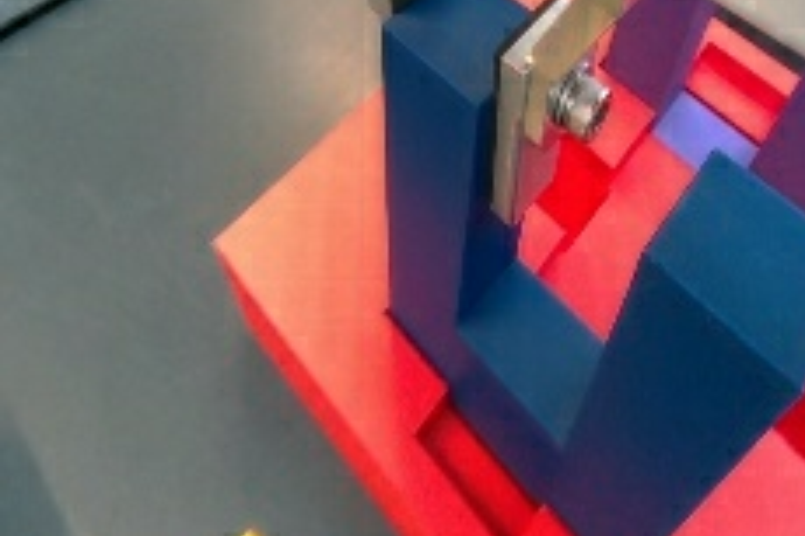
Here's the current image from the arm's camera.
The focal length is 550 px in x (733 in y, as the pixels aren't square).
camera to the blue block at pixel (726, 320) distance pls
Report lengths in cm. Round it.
10 cm

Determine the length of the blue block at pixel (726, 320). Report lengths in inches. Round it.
4 in

